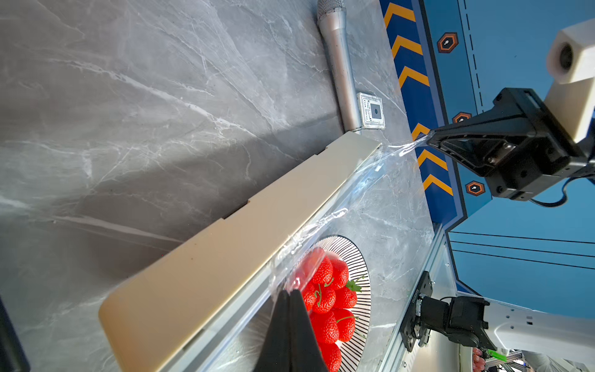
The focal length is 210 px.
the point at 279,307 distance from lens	8 centimetres.
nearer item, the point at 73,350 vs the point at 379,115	The point at 73,350.
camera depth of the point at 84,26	17 centimetres.
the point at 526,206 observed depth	57 centimetres.
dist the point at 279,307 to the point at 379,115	46 centimetres.
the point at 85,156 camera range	17 centimetres.
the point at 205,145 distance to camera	23 centimetres.
